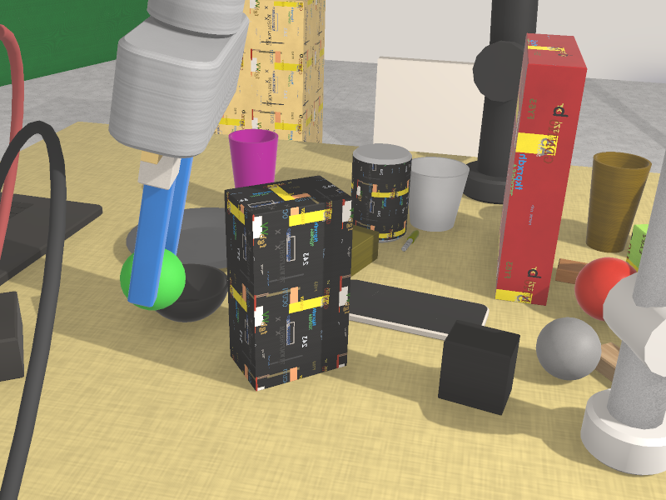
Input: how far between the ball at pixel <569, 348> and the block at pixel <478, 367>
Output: Measured point to point, the ball at pixel <569, 348> and the block at pixel <478, 367> are 9.1 cm apart.
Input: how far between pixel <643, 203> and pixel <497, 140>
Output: Measured point to point, pixel <643, 203> and pixel <497, 140> are 24.3 cm apart.
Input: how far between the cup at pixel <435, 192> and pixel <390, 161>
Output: Measured point to point, the cup at pixel <435, 192> and pixel <390, 161> are 8.7 cm apart.
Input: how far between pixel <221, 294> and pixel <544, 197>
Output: Measured point to point, pixel <221, 294> and pixel <544, 197> are 34.1 cm apart.
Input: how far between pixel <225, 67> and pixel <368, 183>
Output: Measured point to point, pixel <225, 67> and pixel <368, 183> are 54.3 cm apart.
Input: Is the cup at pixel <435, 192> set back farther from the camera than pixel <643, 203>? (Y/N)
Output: N
